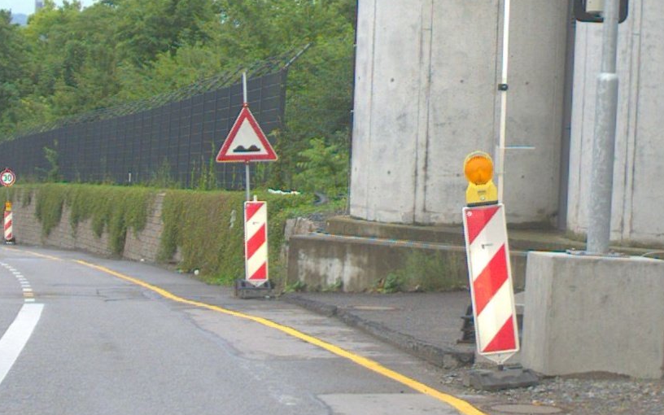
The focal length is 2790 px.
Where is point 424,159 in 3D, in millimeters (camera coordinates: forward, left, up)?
(35965, -1191, 604)

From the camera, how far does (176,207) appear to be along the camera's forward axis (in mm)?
64779

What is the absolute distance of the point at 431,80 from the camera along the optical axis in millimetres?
35865

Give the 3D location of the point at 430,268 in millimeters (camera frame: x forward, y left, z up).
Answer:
(34763, -1229, -750)

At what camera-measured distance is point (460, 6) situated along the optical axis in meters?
35.7

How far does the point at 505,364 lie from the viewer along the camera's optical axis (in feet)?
70.6

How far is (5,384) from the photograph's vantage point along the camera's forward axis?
63.9 ft

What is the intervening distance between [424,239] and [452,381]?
1485 cm

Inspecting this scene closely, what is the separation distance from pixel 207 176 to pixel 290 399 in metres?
42.4

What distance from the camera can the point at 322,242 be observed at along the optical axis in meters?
36.4

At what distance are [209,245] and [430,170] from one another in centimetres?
1880

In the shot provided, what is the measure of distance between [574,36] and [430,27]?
6.09 ft

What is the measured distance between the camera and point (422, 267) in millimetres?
35030

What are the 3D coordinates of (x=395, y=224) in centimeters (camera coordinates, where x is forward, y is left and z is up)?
(3620, -82, -21)

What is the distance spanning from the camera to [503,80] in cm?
3558

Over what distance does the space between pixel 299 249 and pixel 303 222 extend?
403 mm

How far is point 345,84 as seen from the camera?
51.9 m
